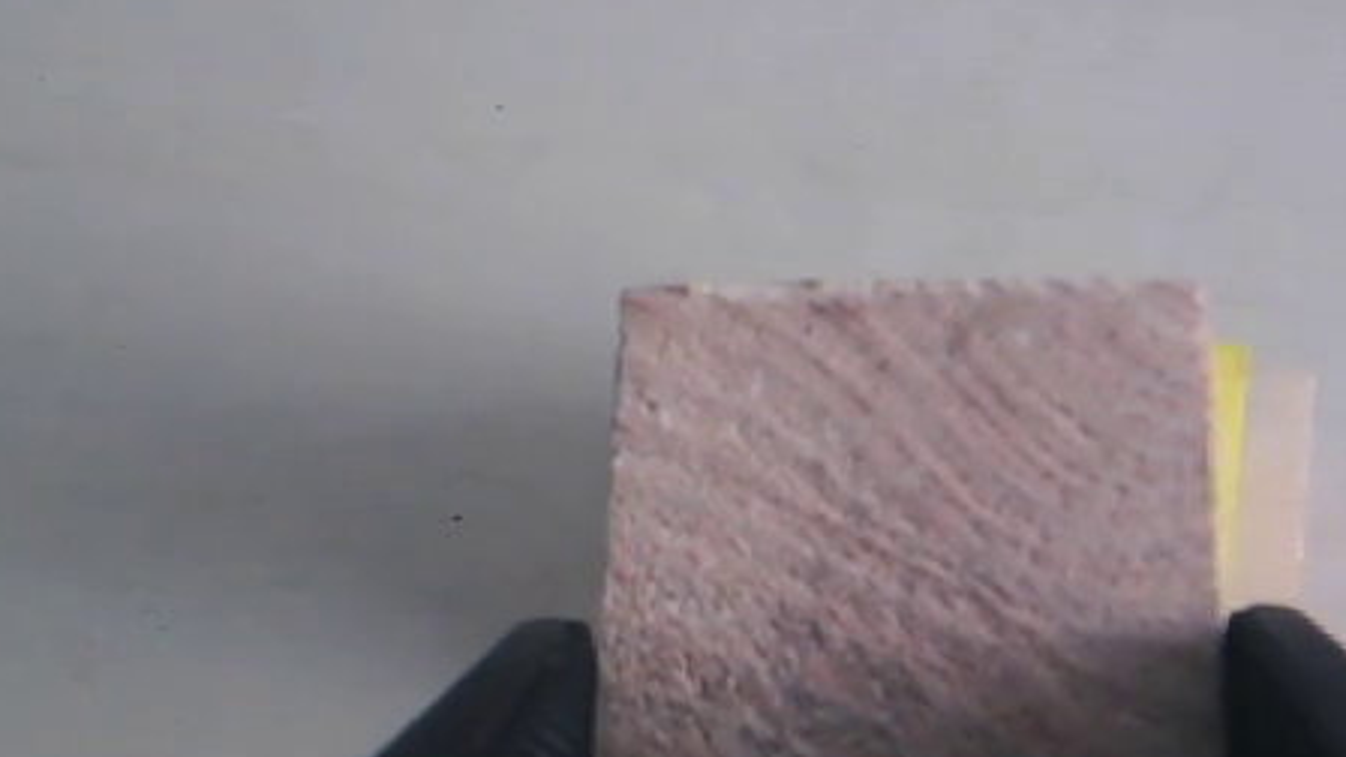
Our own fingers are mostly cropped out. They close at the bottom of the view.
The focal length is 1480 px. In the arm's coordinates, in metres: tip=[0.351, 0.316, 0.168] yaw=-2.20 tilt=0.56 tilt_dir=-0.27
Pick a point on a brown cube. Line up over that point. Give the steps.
Brown cube: at (905, 632)
Going straight down, the gripper lands at: (910, 727)
Error right in the picture ≈ 0.001 m
Error up in the picture ≈ 0.008 m
Picture right, in the arm's axes = (cos(yaw), sin(yaw)) = (cos(-2.20), sin(-2.20)) = (-0.589, -0.808)
Picture up, in the arm's axes = (-sin(yaw), cos(yaw)) = (0.808, -0.589)
Move = error right * picture right + error up * picture up = 0.001 * (-0.589, -0.808) + 0.008 * (0.808, -0.589) = (0.006, -0.006) m
Target = tip + move = (0.351, 0.316) + (0.006, -0.006) = (0.357, 0.310) m
Length of the move = sqrt(0.006^2 + (-0.006)^2) = 0.008 m
Lined up before the move (within 0.02 m)? 0.008 < 0.02, so yes
